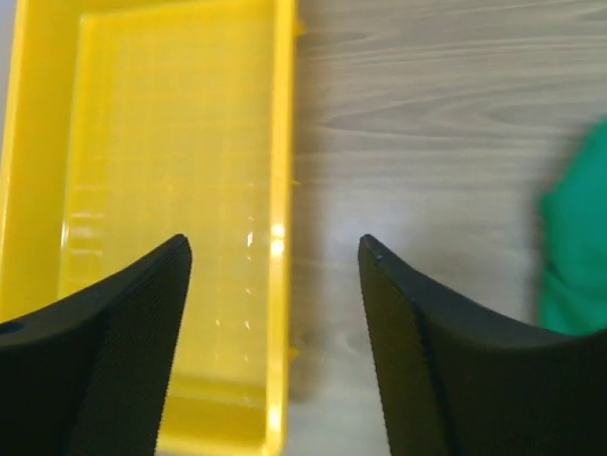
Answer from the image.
How far off are the gripper fingertips from the cloth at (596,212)?
[A] 0.50 m [B] 1.08 m [C] 0.23 m

C

